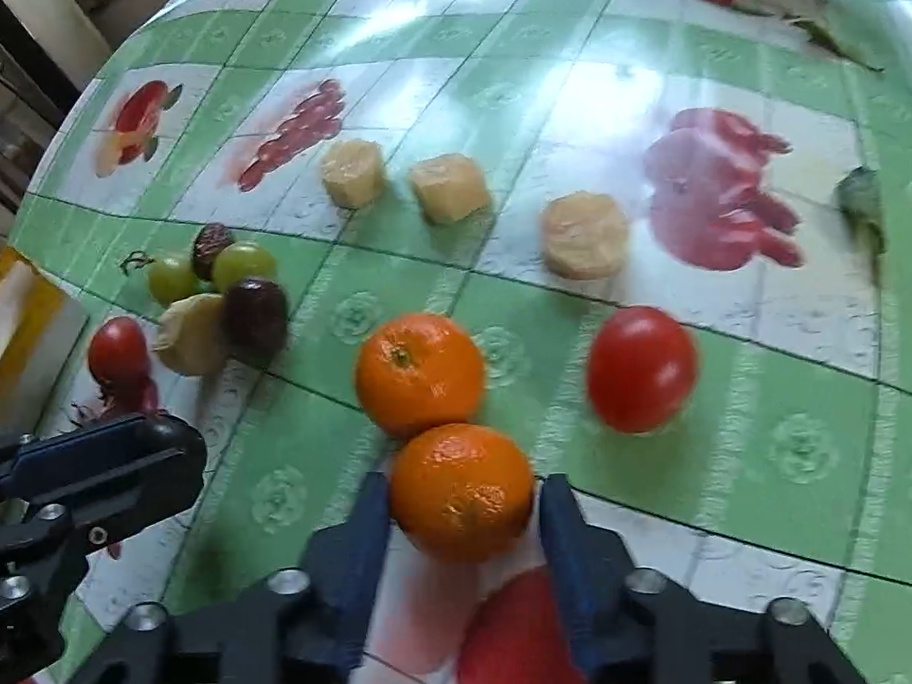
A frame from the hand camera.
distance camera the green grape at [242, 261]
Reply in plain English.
Around 7.0 inches.
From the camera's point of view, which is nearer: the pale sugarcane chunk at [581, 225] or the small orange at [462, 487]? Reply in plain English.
The closer one is the small orange.
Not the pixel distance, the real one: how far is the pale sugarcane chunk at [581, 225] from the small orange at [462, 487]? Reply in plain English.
Looks like 3.6 inches.
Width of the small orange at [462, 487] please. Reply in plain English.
1.3 inches
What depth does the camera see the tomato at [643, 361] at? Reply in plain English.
About 4.5 inches.
